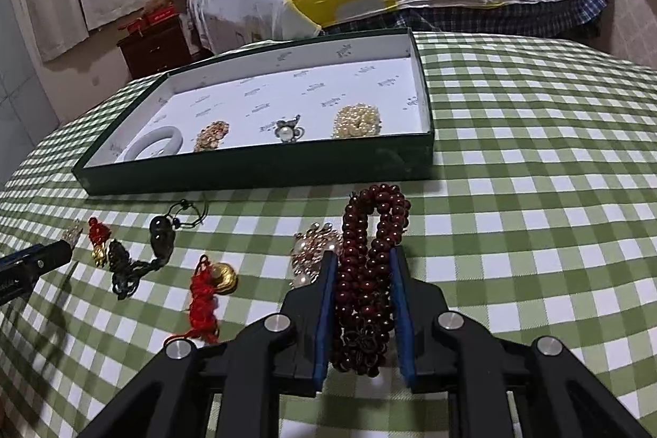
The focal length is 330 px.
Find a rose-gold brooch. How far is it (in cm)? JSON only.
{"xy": [311, 249], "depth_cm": 15.8}
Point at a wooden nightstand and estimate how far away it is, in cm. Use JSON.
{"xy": [152, 42], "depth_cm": 168.5}
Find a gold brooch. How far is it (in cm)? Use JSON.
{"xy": [211, 136], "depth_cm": 27.2}
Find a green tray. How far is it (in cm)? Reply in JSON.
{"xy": [266, 169], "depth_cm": 20.4}
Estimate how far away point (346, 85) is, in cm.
31.3
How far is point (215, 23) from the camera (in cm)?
112.8
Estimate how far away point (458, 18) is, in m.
0.690
